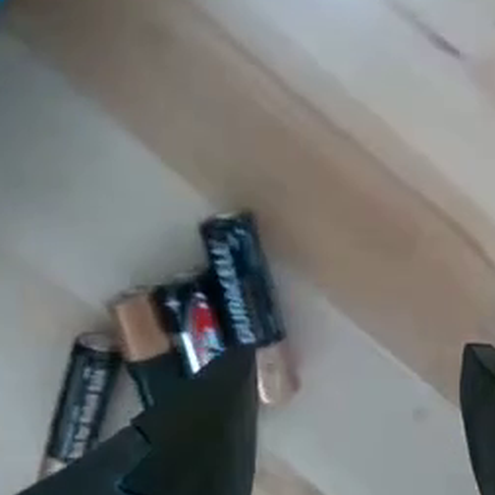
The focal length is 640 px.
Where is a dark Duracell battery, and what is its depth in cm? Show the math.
Pixel: (93, 370)
Opposite edges: (59, 401), (104, 414)
Size in the image = √((104 − 59)² + (414 − 401)²) = 47 px
Actual size ≈ 1.2 cm
Distance from the camera = focal length × actual size / size in the image = 640 × 1.2 / 47 = 16.3 cm
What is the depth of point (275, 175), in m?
0.162
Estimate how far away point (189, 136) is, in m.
0.162
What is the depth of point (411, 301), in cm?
16.7
